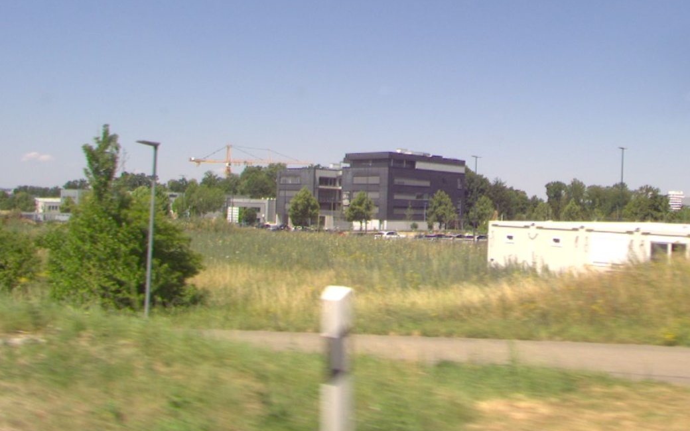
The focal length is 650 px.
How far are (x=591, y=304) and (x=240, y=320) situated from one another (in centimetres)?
963

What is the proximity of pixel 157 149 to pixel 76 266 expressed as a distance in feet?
17.4

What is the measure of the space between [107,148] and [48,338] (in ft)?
50.9

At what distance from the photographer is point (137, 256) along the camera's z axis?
71.5 ft

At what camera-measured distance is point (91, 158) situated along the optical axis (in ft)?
71.7

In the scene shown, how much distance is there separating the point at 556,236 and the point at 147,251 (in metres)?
20.1

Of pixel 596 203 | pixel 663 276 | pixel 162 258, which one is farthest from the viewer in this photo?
pixel 596 203

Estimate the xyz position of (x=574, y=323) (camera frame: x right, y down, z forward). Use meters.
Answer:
(4.76, 2.17, 12.98)

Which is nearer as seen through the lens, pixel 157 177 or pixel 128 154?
pixel 157 177

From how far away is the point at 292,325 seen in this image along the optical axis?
55.4 feet

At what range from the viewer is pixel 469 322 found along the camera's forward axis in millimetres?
14820

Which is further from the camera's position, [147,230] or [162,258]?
[162,258]

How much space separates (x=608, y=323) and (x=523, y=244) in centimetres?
2225

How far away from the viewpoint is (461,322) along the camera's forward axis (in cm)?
1497

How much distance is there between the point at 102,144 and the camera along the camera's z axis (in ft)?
73.5

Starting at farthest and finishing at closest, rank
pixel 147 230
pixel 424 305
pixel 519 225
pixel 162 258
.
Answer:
pixel 519 225 > pixel 162 258 > pixel 147 230 > pixel 424 305

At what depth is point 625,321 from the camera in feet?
41.1

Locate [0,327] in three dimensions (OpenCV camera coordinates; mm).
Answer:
(-4123, 1303, 8750)

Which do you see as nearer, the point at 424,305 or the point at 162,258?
the point at 424,305

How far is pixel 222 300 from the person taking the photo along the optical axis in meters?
21.9

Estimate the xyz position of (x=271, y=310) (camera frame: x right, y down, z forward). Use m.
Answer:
(-2.08, 2.67, 19.78)

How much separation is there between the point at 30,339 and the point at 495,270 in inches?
1031

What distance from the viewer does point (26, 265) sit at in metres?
29.2
